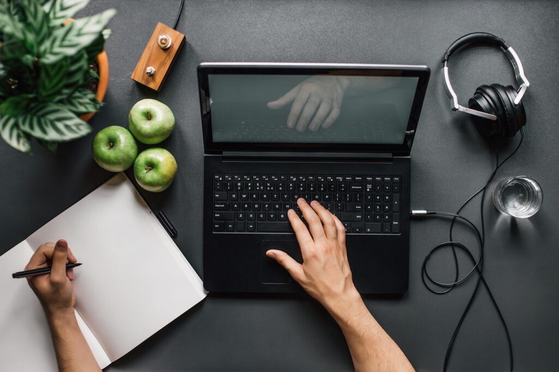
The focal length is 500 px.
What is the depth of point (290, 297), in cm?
95.2
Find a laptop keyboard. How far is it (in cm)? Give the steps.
Location: (284, 192)
Opposite edges: (214, 201), (398, 201)
Span in the image = 398 - 214 = 184 px
Actual span ≈ 33.9 cm
Distance from the camera = focal length · actual span / span in the image = 500 · 33.9 / 184 = 92.1 cm
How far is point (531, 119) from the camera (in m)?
0.967
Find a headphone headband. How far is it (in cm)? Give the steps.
Location: (491, 41)
Opposite edges: (445, 86), (517, 54)
Span in the image = √((517 - 445)² + (86 - 54)²) = 79 px
Actual span ≈ 14.8 cm
Distance from the camera = focal length · actual span / span in the image = 500 · 14.8 / 79 = 93.7 cm
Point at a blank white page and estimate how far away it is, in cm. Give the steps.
Location: (123, 267)
Opposite edges: (88, 195), (155, 330)
Span in the image = √((155 - 88)² + (330 - 195)²) = 151 px
Actual span ≈ 27.9 cm
Distance from the camera = focal length · actual span / span in the image = 500 · 27.9 / 151 = 92.4 cm
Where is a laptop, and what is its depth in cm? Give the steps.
Location: (308, 163)
Opposite edges: (204, 287), (397, 66)
Span in the image = √((397 - 204)² + (287 - 66)²) = 293 px
Actual span ≈ 53.7 cm
Distance from the camera = focal length · actual span / span in the image = 500 · 53.7 / 293 = 91.6 cm
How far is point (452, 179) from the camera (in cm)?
96.5
